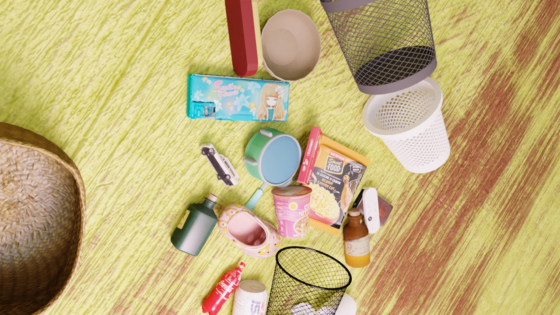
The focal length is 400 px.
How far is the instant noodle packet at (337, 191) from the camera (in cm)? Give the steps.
Edge pixels: (345, 146), (311, 226)
Physical size across the view ≈ 22.2 cm
Size in the image = √((345 - 311)² + (226 - 146)²) = 87 px
Distance = focal length × physical size / size in the image = 400 × 22.2 / 87 = 102.1 cm
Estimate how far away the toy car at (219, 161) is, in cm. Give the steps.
Edge pixels: (207, 144), (233, 185)
Physical size across the view ≈ 10.8 cm
Size in the image = √((233 - 207)² + (185 - 144)²) = 49 px
Distance = focal length × physical size / size in the image = 400 × 10.8 / 49 = 88.2 cm
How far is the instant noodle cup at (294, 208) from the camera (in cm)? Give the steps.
Edge pixels: (291, 185), (291, 239)
Physical size across the view ≈ 12.6 cm
Size in the image = 239 - 185 = 54 px
Distance = focal length × physical size / size in the image = 400 × 12.6 / 54 = 93.3 cm
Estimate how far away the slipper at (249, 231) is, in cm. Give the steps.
Edge pixels: (221, 212), (277, 250)
Physical size across the view ≈ 15.3 cm
Size in the image = √((277 - 221)² + (250 - 212)²) = 68 px
Distance = focal length × physical size / size in the image = 400 × 15.3 / 68 = 90.0 cm
